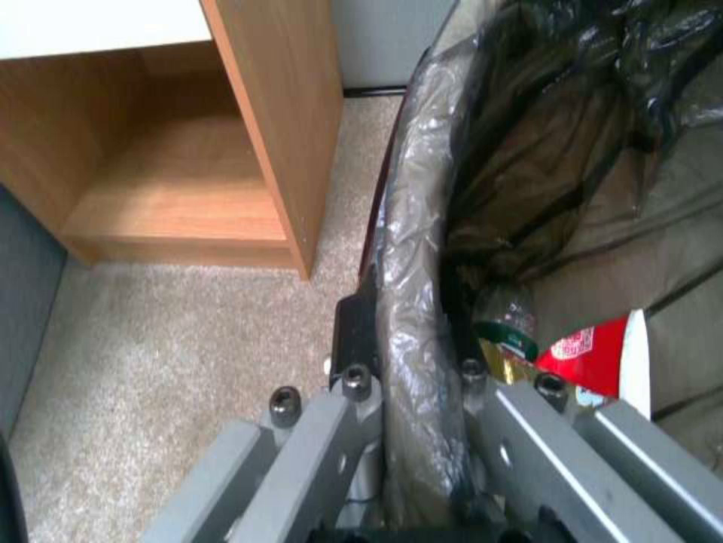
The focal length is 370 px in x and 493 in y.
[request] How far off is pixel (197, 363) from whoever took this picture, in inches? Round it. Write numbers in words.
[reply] Twenty-one inches.
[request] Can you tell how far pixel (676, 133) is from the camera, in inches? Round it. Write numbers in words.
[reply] Seven inches.
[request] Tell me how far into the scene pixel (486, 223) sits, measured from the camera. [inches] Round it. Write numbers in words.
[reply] Eight inches.
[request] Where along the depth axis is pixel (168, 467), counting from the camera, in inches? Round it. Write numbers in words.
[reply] Eighteen inches.
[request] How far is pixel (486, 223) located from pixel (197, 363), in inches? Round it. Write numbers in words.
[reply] Eighteen inches.
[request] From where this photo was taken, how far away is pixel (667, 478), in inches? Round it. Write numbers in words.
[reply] Three inches.
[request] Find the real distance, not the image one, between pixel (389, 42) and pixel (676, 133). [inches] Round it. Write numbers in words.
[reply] Twenty inches.
